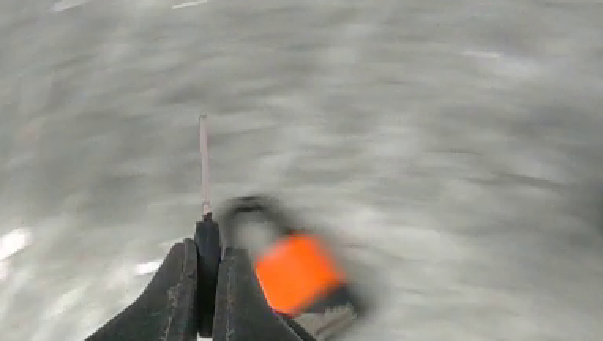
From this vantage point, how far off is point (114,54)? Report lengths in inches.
Around 13.2 inches
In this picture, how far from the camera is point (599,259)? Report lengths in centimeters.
Around 27.0 centimeters
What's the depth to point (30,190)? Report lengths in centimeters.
Around 33.6 centimeters
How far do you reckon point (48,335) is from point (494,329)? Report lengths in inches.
Around 8.1 inches
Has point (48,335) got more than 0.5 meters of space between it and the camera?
No
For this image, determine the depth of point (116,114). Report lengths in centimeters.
Around 32.9 centimeters
